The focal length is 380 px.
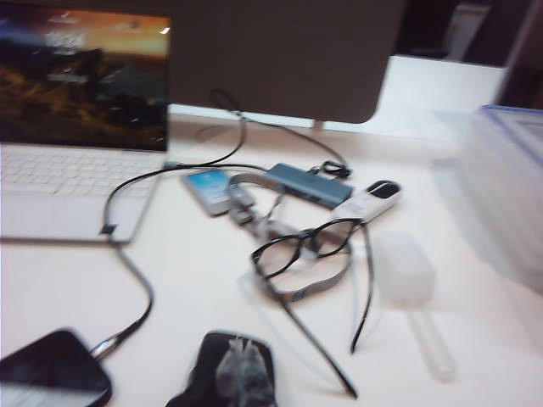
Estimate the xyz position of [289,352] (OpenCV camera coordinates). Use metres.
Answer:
(0.011, 0.128, 0.329)

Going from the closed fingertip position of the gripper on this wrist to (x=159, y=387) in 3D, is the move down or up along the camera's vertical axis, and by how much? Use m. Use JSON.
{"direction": "down", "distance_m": 0.103}

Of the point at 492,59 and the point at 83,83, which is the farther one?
the point at 492,59

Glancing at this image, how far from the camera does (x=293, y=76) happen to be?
0.69 meters

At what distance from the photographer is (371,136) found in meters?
0.75

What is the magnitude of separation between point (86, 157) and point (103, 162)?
1.19 inches

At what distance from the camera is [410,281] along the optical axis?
38.5cm

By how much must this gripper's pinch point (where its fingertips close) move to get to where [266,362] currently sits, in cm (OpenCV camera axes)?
(0.2, 8.2, 19.2)

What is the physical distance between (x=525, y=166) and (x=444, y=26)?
2.95 metres

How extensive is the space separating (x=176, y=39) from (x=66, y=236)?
1.342 feet

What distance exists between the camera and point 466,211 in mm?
547

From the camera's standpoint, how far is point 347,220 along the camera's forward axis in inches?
16.63

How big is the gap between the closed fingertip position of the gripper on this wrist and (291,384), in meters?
0.24

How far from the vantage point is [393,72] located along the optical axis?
1.19m

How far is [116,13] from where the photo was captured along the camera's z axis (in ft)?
1.82

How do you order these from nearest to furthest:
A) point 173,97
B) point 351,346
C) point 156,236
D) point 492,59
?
point 351,346, point 156,236, point 173,97, point 492,59

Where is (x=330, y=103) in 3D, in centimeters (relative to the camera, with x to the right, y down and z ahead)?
(10.0, -18.2, 71.4)

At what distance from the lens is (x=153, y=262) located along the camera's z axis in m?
0.41

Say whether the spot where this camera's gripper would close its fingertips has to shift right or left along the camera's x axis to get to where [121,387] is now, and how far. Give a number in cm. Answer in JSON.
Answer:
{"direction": "left", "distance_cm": 10.7}

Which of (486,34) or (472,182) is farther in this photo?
(486,34)

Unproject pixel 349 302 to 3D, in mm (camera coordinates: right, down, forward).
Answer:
(72, 99, 384)

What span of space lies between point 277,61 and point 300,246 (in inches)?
15.85

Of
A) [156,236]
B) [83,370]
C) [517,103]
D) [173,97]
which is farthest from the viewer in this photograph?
[173,97]

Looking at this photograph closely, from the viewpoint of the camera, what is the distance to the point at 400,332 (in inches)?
14.05

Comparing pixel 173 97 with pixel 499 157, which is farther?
pixel 173 97

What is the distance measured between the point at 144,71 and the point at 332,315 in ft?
1.45

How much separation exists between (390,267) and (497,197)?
0.691 ft
